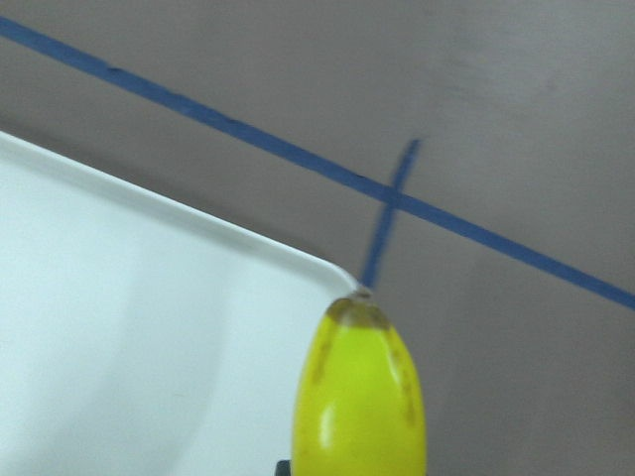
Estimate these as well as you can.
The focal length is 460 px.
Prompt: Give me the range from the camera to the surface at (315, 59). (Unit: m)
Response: 0.272 m

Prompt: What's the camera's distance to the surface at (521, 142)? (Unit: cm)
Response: 30.2 cm

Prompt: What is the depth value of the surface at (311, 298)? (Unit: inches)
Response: 10.4 in

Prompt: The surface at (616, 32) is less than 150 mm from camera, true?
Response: No

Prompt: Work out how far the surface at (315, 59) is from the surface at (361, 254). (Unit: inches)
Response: 4.7 in

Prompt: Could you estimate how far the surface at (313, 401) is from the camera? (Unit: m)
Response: 0.124 m

